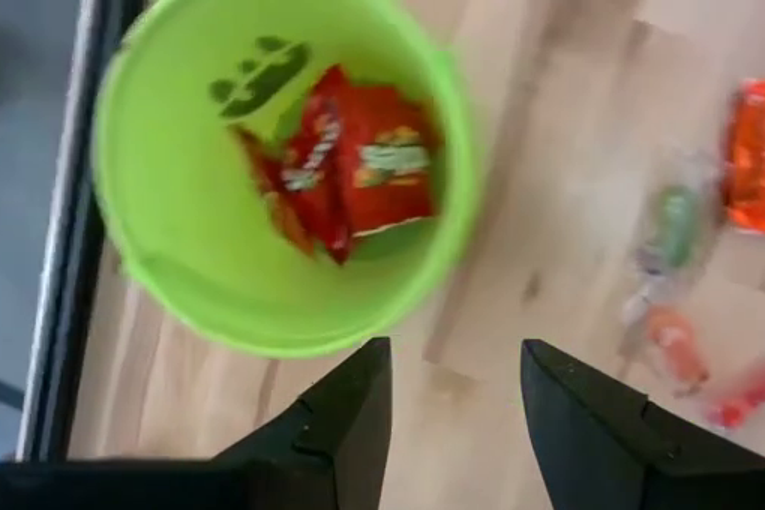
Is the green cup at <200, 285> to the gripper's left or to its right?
left
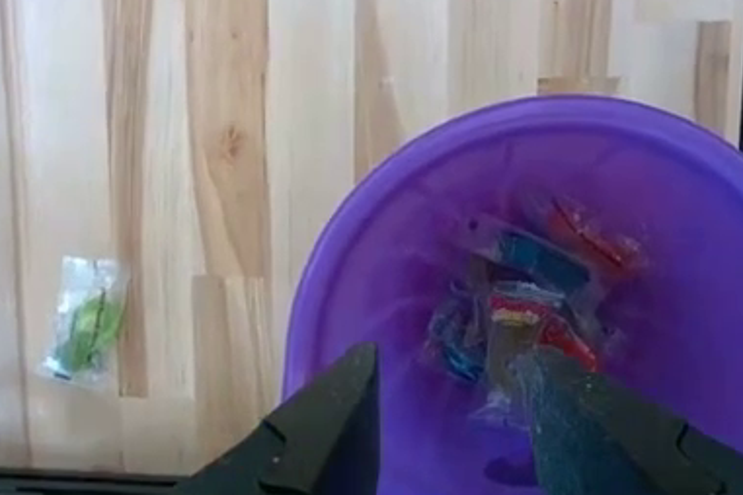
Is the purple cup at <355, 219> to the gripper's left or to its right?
left
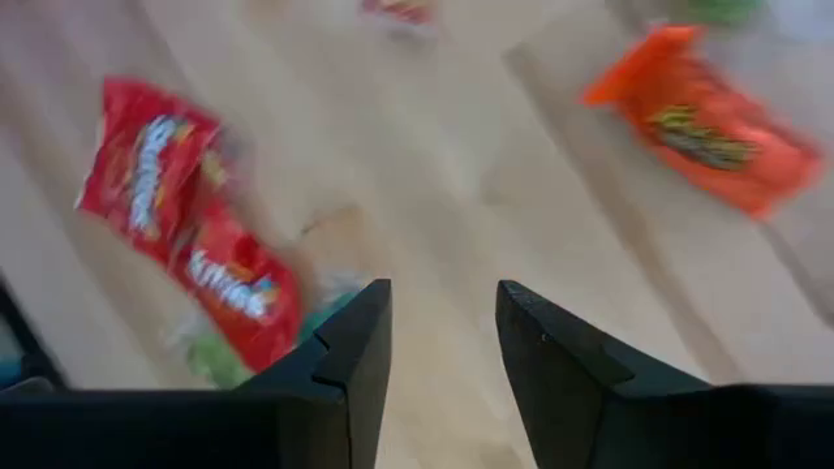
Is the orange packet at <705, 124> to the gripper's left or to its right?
right
